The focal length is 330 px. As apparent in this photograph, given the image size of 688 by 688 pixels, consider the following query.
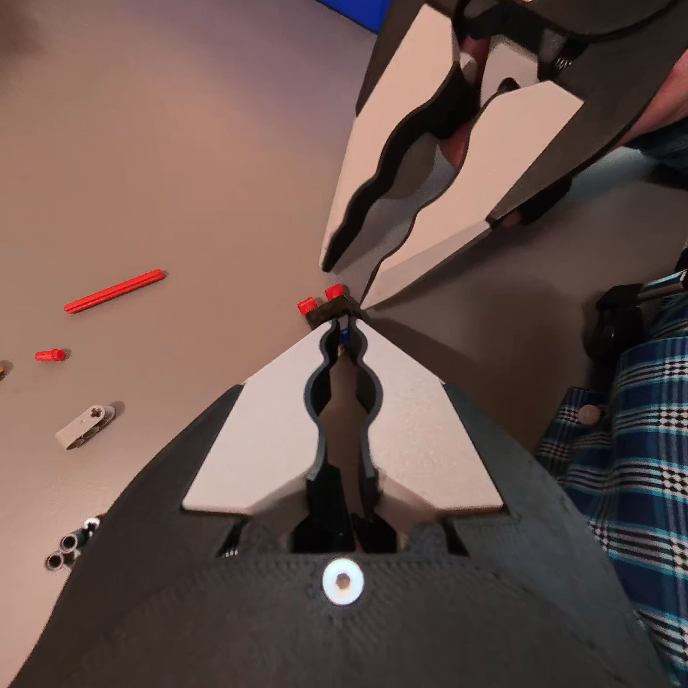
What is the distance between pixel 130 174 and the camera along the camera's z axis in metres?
0.186

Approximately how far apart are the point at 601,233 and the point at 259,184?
205mm

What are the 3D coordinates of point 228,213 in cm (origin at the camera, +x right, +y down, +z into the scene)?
(-6.4, -7.2, 18.4)

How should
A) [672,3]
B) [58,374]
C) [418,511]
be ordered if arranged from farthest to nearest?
1. [58,374]
2. [672,3]
3. [418,511]

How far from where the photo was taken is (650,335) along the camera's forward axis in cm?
15.0

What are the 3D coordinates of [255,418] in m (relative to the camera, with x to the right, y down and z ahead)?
(-0.023, 0.019, 0.083)

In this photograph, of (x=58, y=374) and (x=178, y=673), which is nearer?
(x=178, y=673)

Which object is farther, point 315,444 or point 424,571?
point 315,444

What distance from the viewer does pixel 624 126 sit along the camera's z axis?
0.097 meters

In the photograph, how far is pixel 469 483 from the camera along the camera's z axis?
0.218 feet

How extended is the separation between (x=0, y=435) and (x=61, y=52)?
22.4cm

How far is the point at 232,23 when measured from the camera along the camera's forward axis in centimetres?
22.0

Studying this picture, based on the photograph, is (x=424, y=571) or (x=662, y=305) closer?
(x=424, y=571)

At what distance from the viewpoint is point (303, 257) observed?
0.592ft

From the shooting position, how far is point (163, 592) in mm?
47

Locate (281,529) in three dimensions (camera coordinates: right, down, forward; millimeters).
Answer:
(-13, 40, 69)

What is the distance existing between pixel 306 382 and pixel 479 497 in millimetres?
53

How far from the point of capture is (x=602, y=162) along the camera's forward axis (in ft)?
0.696

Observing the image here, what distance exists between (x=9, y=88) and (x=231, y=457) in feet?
0.882

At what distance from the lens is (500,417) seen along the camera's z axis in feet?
0.542

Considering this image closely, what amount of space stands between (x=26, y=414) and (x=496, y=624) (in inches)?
7.80

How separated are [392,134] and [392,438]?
118mm

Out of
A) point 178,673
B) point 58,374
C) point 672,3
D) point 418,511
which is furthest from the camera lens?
point 58,374
